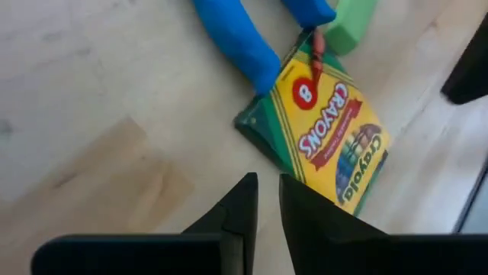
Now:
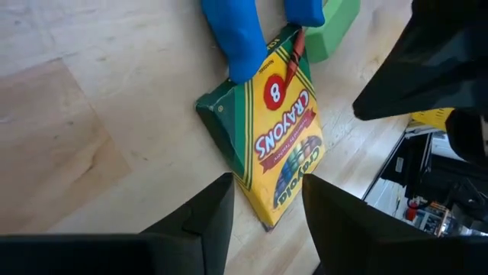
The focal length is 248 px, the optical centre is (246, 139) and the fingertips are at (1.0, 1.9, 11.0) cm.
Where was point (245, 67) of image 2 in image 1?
[263, 80]
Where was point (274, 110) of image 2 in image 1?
[310, 109]
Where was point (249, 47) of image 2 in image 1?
[261, 62]
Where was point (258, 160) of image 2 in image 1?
[306, 159]
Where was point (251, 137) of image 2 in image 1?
[291, 139]
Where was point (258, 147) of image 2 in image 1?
[302, 147]
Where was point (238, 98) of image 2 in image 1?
[267, 108]
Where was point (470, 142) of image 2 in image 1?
out of view
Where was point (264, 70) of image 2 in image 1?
[286, 77]
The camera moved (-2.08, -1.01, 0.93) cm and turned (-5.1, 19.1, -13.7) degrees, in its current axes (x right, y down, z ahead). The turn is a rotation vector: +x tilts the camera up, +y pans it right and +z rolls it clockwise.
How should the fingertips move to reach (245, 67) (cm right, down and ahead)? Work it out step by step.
Same point in image 1: (263, 80)
Lens distortion: small
Corrected for the turn = (263, 80) rotated by (5.1, -19.1, 13.7) degrees = (196, 50)
Shift in x = 196 - 245 = -49 px
Pixels from centre = 196 - 246 = -50 px
Depth = (focal length * move right - pixels from centre * move ahead) / shift = (248 * (-2.08) - (-50) * 0.93) / (-49) = (-515.84 - (-46.5)) / (-49) = -469.34 / (-49) = 9.6 cm
Right of the camera = (x - centre x) * depth / focal length = (245 - 246) * 9.6 / 248 = 0.0 cm
Down from the camera = (y - centre y) * depth / focal length = (67 - 139) * 9.6 / 248 = -2.8 cm
From the fingertips = (right, down, depth) - fingertips = (0.0, -2.8, 9.6) - (1.0, 1.9, 11.0) = (-1.0, -4.7, -1.4) cm
Is that point where the fingertips would close? no
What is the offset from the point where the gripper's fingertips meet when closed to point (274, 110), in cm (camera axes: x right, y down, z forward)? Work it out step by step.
Same point in image 1: (310, 109)
Lens distortion: small
Corrected for the turn = (310, 109) rotated by (5.1, -19.1, 13.7) degrees = (235, 94)
Shift in x = 235 - 274 = -39 px
Pixels from centre = 235 - 246 = -11 px
Depth = (focal length * move right - pixels from centre * move ahead) / shift = (248 * (-2.08) - (-11) * 0.93) / (-39) = (-515.84 - (-10.23)) / (-39) = -505.61 / (-39) = 13.0 cm
Right of the camera = (x - centre x) * depth / focal length = (274 - 246) * 13.0 / 248 = 1.5 cm
Down from the camera = (y - centre y) * depth / focal length = (110 - 139) * 13.0 / 248 = -1.5 cm
From the fingertips = (right, down, depth) - fingertips = (1.5, -1.5, 13.0) - (1.0, 1.9, 11.0) = (0.5, -3.4, 2.0) cm
Is that point where the fingertips would close? no
